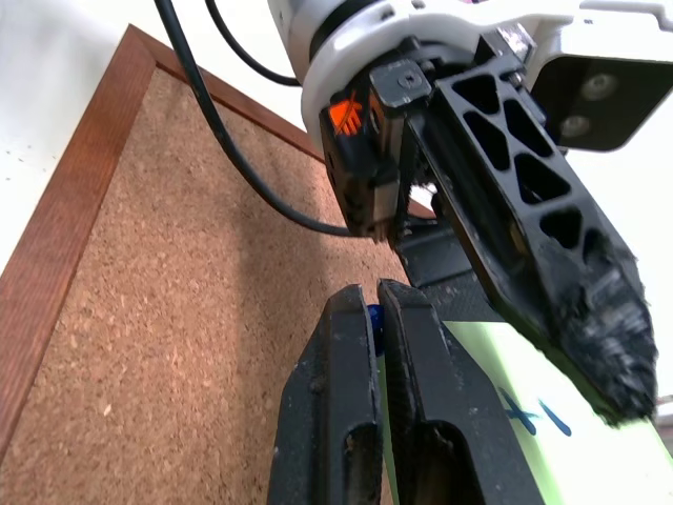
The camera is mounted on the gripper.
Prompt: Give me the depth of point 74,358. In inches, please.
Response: From where the picture was taken, point 74,358 is about 4.7 inches away.

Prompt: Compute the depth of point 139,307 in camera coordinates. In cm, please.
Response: The estimated depth of point 139,307 from the camera is 14.0 centimetres.

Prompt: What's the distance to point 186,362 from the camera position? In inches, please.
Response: From the viewpoint of this photo, point 186,362 is 5.6 inches away.

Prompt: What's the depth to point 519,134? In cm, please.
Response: Seen from the camera, point 519,134 lies at a depth of 9.2 centimetres.

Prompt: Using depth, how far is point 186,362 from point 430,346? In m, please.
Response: Taking depth into account, point 186,362 and point 430,346 are 0.100 metres apart.

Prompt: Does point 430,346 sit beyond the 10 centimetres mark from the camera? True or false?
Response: False.

